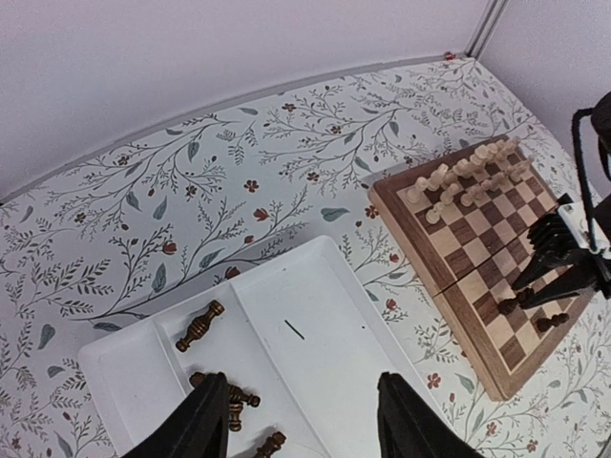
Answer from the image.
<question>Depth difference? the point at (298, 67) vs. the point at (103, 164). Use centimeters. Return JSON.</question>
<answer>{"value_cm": 11.4}</answer>
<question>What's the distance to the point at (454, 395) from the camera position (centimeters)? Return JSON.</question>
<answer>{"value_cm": 27.9}</answer>
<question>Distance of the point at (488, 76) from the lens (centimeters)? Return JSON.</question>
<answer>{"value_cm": 57.9}</answer>
